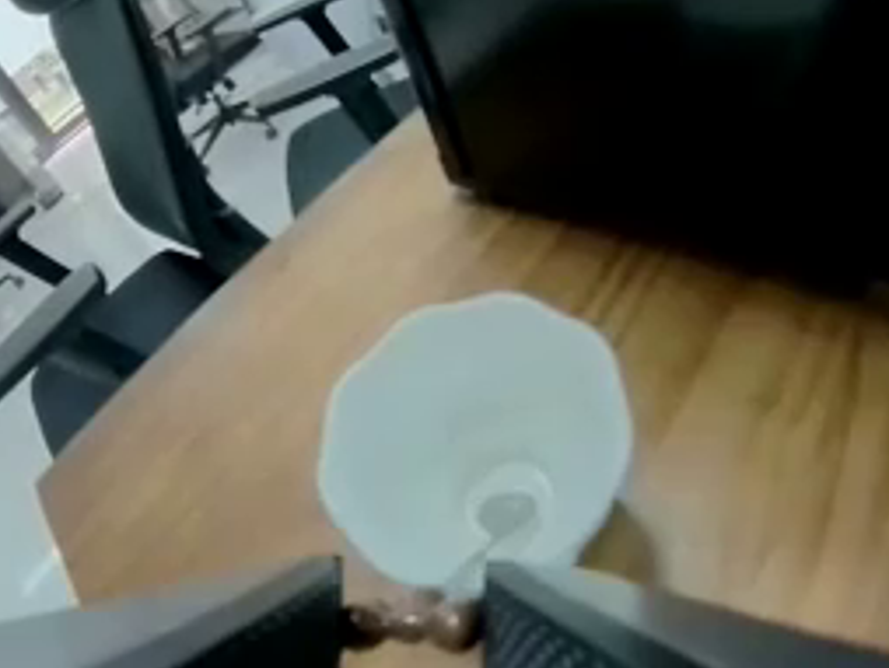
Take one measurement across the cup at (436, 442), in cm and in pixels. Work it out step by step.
Physical size ≈ 10.4 cm
Opposite edges: (316, 461), (627, 412)
Apparent size = √((627 - 316)² + (461 - 412)²) = 315 px
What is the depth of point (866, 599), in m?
0.150
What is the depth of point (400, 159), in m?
0.453
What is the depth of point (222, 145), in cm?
294.8
